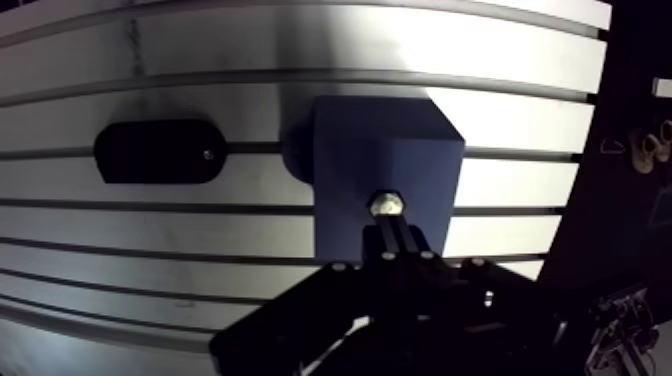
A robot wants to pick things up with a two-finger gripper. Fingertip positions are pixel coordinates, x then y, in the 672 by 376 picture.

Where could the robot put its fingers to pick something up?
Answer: [[150, 108], [165, 188]]

